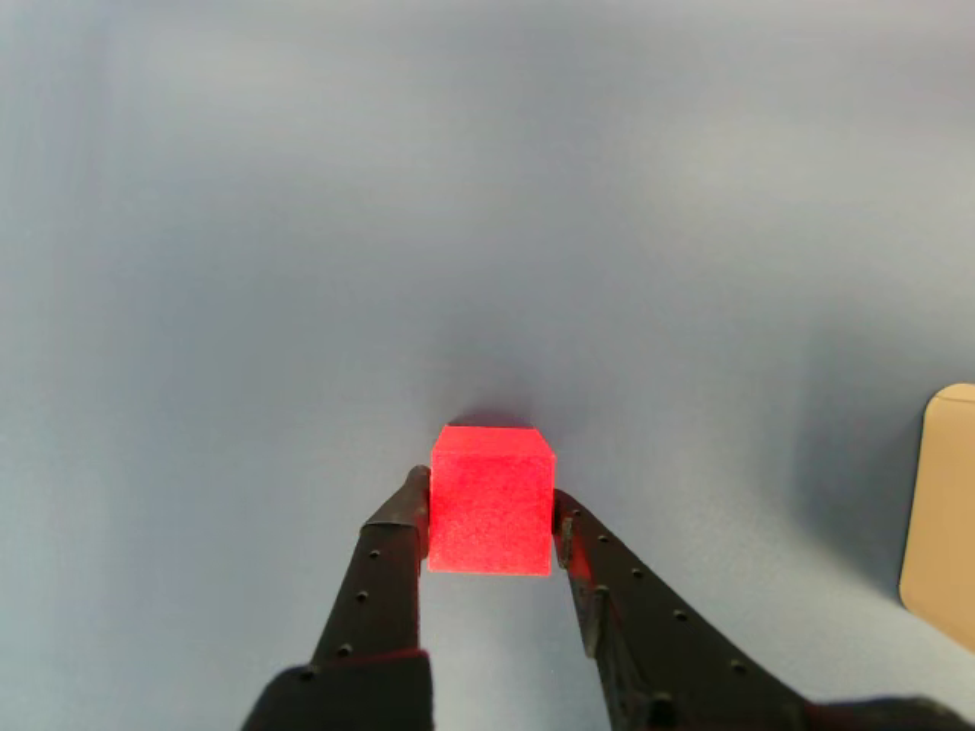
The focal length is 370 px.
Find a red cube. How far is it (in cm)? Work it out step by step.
Position in the image: (488, 497)
Opposite edges: (429, 498), (553, 502)
Size in pixels = √((553 − 429)² + (502 − 498)²) = 124 px
True size ≈ 4.0 cm
Depth = focal length × true size ÷ size in pixels = 370 × 4.0 ÷ 124 = 11.9 cm
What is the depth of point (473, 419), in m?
0.16
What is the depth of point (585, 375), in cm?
16.2
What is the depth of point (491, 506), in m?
0.12
